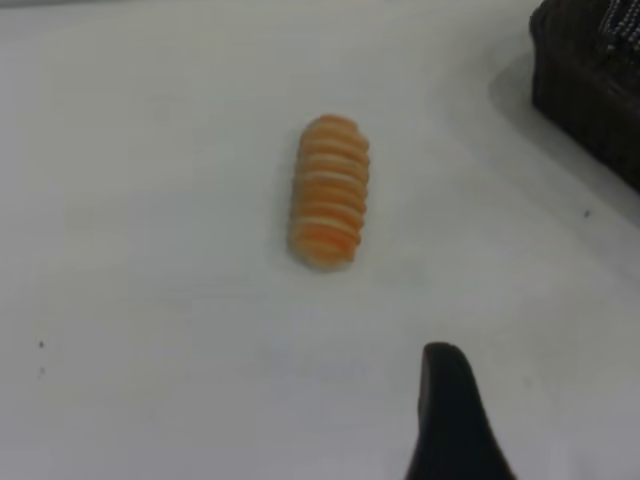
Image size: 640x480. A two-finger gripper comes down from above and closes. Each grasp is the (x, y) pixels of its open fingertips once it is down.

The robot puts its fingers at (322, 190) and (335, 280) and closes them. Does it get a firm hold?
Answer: No

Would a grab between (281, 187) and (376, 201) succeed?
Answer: Yes

